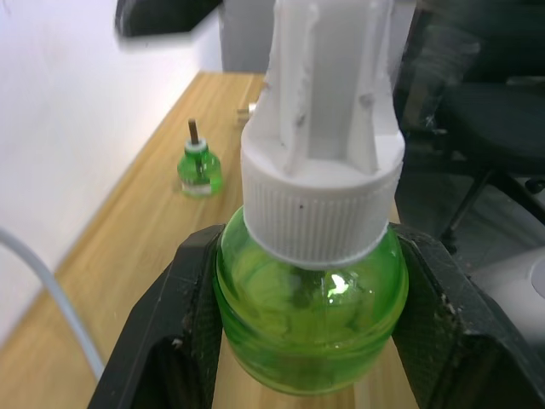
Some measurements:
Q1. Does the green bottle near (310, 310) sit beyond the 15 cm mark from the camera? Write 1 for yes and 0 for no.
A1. 0

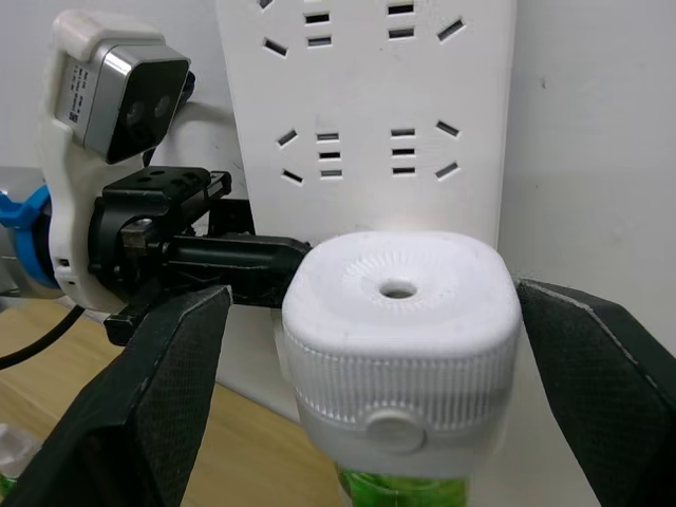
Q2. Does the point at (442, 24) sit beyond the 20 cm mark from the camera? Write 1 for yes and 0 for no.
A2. 0

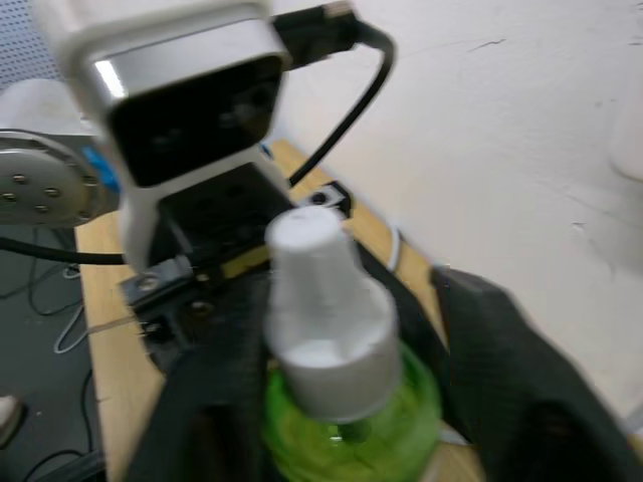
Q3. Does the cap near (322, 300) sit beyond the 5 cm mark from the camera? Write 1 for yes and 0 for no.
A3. 1

